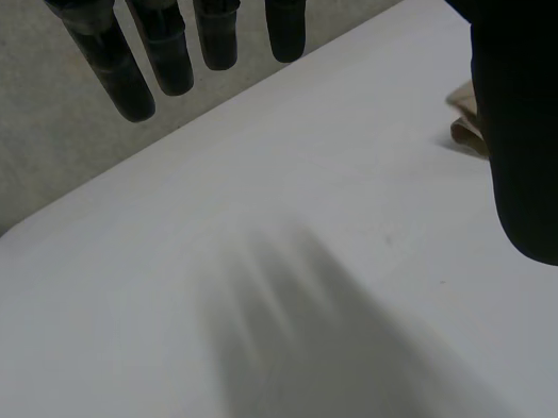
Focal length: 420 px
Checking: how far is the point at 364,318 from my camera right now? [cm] Estimated at 22.0 cm.
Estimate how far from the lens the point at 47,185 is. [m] Somewhere near 0.677 m.
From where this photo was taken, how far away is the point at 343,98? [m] Somewhere near 0.480 m.
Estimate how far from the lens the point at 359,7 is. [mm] I'd estimate 724 mm.
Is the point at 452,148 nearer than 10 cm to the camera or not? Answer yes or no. no
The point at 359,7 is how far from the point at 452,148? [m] About 0.519 m apart.
